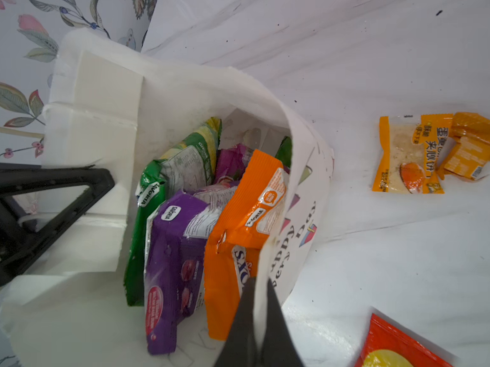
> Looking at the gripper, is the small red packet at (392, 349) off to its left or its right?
right
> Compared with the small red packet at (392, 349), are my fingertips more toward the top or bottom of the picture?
top
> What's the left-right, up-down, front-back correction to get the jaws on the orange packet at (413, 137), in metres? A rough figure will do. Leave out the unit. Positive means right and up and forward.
(0.20, 0.00, 0.19)
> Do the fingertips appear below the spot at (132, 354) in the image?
no
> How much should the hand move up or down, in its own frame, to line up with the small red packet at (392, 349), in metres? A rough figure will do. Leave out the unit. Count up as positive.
-0.20
